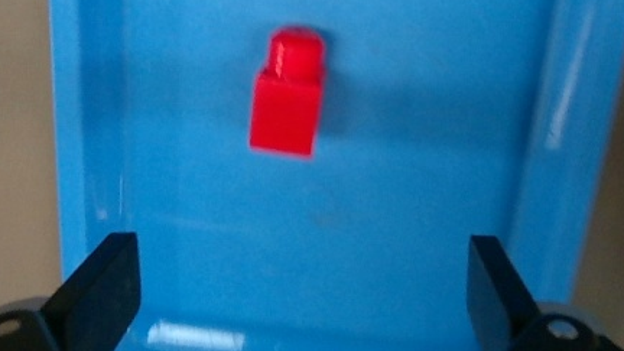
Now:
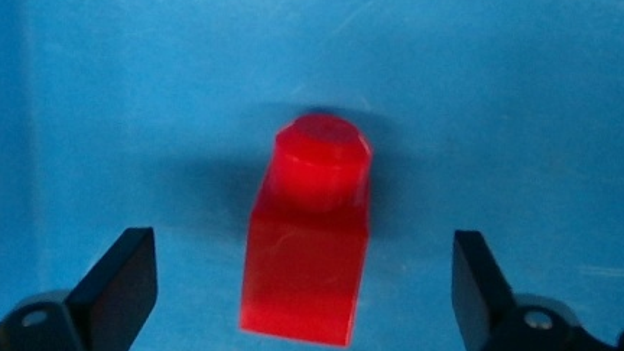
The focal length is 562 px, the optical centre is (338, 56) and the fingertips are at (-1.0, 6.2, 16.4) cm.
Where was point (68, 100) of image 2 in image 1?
[149, 22]
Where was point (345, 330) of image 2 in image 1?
[310, 145]
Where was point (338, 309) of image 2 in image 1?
[306, 131]
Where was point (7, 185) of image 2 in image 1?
[114, 76]
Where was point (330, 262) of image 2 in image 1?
[300, 103]
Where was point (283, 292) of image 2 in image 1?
[274, 121]
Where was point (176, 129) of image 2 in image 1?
[213, 39]
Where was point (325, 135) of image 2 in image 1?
[299, 35]
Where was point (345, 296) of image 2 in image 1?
[309, 124]
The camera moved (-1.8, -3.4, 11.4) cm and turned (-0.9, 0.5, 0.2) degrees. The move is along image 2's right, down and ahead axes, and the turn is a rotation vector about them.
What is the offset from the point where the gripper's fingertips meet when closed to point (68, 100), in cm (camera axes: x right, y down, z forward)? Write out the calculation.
Match in image 1: (149, 22)
Lens distortion: small
Corrected for the turn = (149, 22) rotated by (0.9, -0.5, -0.2) degrees = (143, 14)
Shift in y = 14 - 100 = -86 px
Pixels from centre = 14 - 56 = -42 px
Depth = (focal length * move down - pixels from centre * move ahead) / shift = (562 * (-3.4) - (-42) * 11.4) / (-86) = (-1910.8 - (-478.8)) / (-86) = -1432 / (-86) = 16.7 cm
Right of the camera = (x - centre x) * depth / focal length = (68 - 338) * 16.7 / 562 = -8.0 cm
Down from the camera = (y - centre y) * depth / focal length = (100 - 56) * 16.7 / 562 = 1.3 cm
Offset = (right, down, depth) - fingertips = (-8.0, 1.3, 16.7) - (-1.0, 6.2, 16.4) = (-7.0, -4.9, 0.3) cm
Between the fingers? no
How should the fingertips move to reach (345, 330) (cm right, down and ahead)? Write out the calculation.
Match in image 1: (310, 145)
Lens distortion: small
Corrected for the turn = (310, 145) rotated by (0.9, -0.5, -0.2) degrees = (305, 136)
Shift in y = 136 - 330 = -194 px
Pixels from centre = 136 - 56 = 80 px
Depth = (focal length * move down - pixels from centre * move ahead) / shift = (562 * (-3.4) - 80 * 11.4) / (-194) = (-1910.8 - 912) / (-194) = -2822.8 / (-194) = 14.6 cm
Right of the camera = (x - centre x) * depth / focal length = (345 - 338) * 14.6 / 562 = 0.2 cm
Down from the camera = (y - centre y) * depth / focal length = (330 - 56) * 14.6 / 562 = 7.1 cm
Offset = (right, down, depth) - fingertips = (0.2, 7.1, 14.6) - (-1.0, 6.2, 16.4) = (1.2, 0.9, -1.8) cm
Between the fingers? yes
